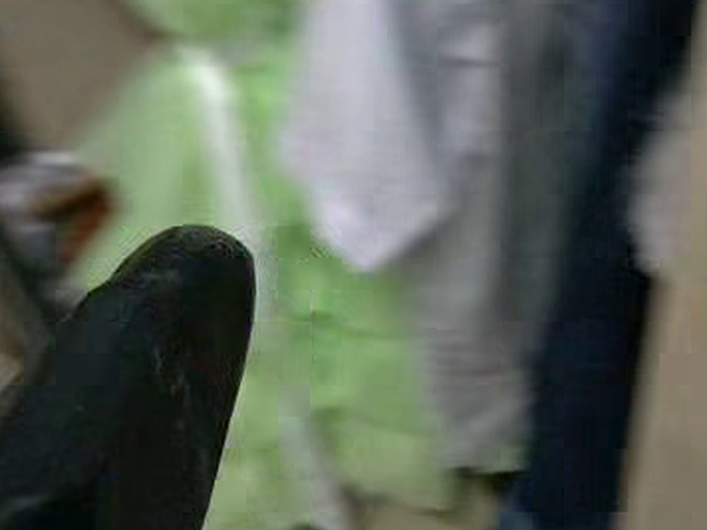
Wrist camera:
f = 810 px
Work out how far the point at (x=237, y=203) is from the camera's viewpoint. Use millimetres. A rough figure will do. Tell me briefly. Maybe 501 millimeters.
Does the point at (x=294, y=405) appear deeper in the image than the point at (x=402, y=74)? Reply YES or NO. YES
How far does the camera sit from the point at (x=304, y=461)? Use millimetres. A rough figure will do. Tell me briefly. Roughly 650 millimeters.
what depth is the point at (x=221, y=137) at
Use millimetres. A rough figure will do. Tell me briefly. 491 millimeters.
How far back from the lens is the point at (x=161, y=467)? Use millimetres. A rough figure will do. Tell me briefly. Its depth is about 72 millimeters.
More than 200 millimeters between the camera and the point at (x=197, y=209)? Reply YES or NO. YES
